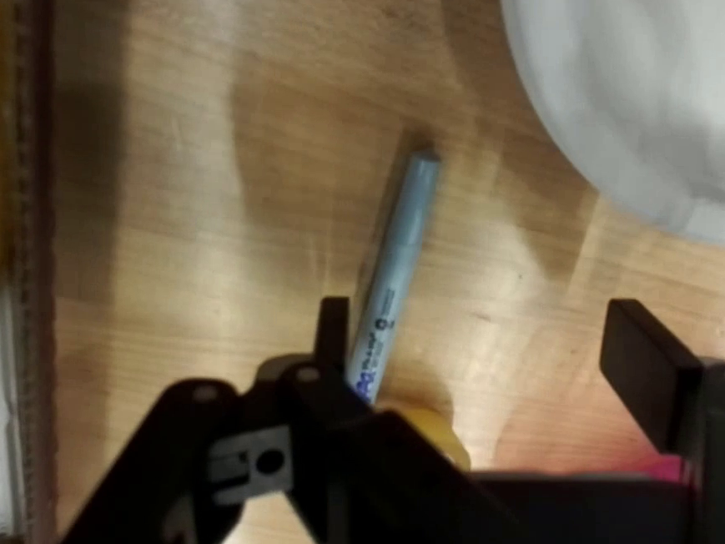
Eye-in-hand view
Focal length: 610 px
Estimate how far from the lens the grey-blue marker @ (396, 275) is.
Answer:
0.16 m or so.
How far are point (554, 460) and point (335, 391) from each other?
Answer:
Around 0.14 m, point to point.
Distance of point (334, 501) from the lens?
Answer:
I'd say 0.10 m.
